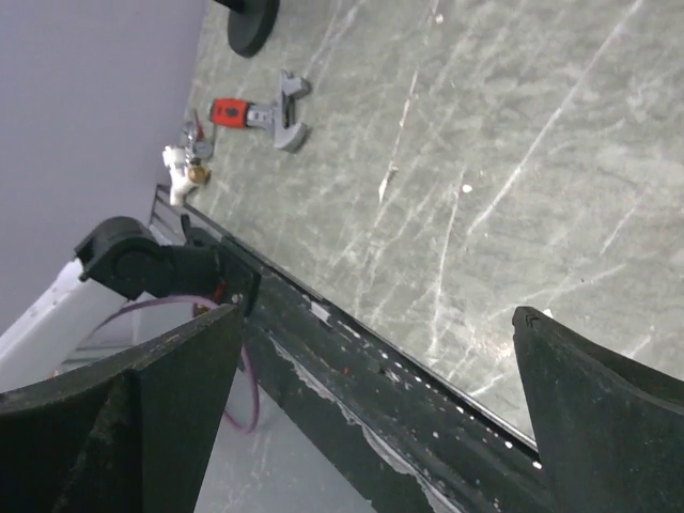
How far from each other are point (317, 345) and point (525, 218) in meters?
0.237

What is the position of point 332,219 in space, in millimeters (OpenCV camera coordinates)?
(-7, -35, 443)

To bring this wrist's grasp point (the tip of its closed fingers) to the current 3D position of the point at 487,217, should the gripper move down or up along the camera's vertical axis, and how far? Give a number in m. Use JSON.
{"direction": "up", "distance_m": 0.045}

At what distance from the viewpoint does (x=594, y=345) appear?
0.319 ft

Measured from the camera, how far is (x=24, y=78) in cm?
68.1

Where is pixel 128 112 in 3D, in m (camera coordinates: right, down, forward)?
(-0.332, -0.226, 0.764)

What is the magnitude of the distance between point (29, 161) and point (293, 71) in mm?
445

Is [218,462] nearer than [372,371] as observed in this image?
No

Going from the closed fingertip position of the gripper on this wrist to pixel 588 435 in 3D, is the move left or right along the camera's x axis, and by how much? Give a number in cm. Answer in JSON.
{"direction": "right", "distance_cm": 3.7}

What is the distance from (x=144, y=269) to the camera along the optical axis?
522 mm

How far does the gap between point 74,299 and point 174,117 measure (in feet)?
1.322

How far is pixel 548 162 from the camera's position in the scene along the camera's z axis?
27.4 cm

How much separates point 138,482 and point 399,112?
0.342 m

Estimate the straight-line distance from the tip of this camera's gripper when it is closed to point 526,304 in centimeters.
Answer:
16.7

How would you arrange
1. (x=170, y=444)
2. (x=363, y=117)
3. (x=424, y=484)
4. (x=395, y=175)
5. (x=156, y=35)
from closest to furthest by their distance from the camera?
(x=170, y=444) < (x=424, y=484) < (x=395, y=175) < (x=363, y=117) < (x=156, y=35)

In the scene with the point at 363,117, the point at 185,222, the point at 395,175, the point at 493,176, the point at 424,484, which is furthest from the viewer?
the point at 185,222

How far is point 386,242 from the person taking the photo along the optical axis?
38.4cm

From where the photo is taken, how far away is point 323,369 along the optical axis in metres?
0.436

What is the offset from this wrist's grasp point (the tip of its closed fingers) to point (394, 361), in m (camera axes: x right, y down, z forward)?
(0.031, 0.065, 0.214)

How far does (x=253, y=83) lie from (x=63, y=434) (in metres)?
0.575

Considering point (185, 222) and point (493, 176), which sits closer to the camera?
point (493, 176)

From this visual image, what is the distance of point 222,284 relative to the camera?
0.587m

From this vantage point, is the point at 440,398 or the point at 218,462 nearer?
the point at 440,398

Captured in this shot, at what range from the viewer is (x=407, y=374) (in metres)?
0.352

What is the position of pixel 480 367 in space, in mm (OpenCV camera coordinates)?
(93, 74, 303)

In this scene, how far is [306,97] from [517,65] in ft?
0.836

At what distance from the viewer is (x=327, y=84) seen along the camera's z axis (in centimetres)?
46.6
